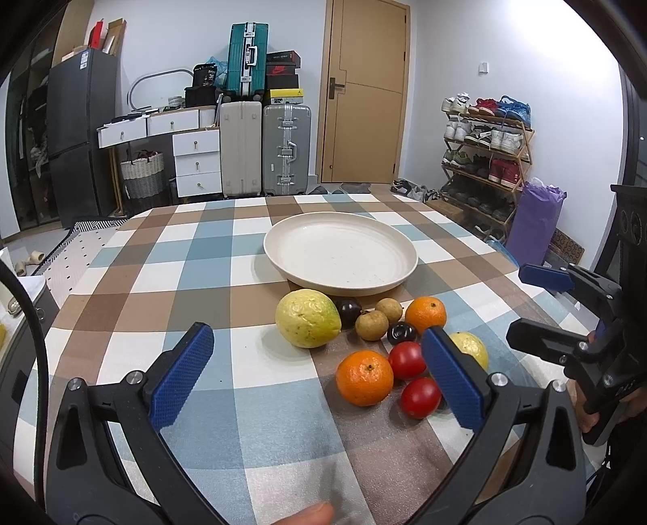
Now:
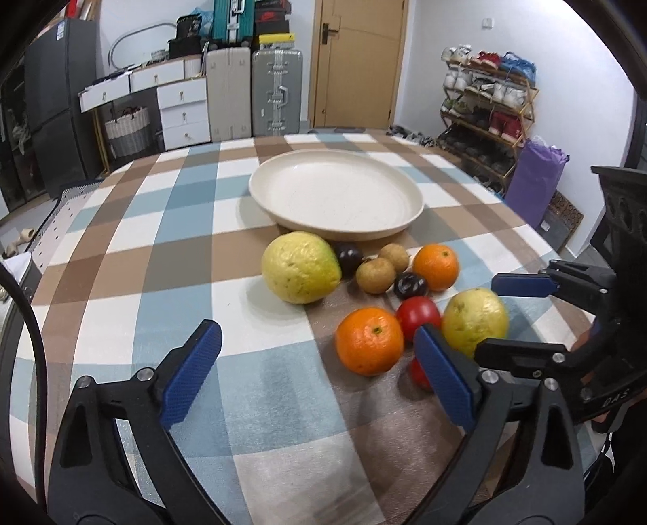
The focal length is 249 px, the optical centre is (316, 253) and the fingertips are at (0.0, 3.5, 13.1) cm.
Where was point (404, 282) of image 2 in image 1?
[396, 329]
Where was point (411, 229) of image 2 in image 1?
[406, 284]
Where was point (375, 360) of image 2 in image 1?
[368, 392]
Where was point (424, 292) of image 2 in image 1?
[414, 338]
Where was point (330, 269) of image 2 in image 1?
[333, 319]
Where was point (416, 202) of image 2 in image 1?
[411, 259]
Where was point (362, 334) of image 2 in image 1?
[357, 371]
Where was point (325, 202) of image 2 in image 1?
[330, 262]
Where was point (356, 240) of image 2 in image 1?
[356, 296]
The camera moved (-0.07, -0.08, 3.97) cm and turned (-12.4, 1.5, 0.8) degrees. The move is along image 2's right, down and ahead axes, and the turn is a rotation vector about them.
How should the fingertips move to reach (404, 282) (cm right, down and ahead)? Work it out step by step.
Match in image 1: (396, 329)
Lens distortion: too large to triangulate
Depth: about 19.4 cm
Right of the camera: about 7.2 cm
Down from the camera: about 2.3 cm
From the fingertips = (right, down, depth) - fingertips = (7.2, 2.3, 19.4) - (0.0, 3.5, 13.1) = (7.2, -1.2, 6.3) cm
Is that point where the fingertips would close? no
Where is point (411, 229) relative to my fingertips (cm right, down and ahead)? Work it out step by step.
Match in image 1: (406, 284)
Lens distortion: too large to triangulate
Depth: about 28.7 cm
Right of the camera: about 11.5 cm
Down from the camera: about -2.9 cm
From the fingertips = (right, down, depth) - fingertips = (11.5, -2.9, 28.7) - (0.0, 3.5, 13.1) = (11.5, -6.4, 15.6) cm
Is that point where the fingertips would close? no
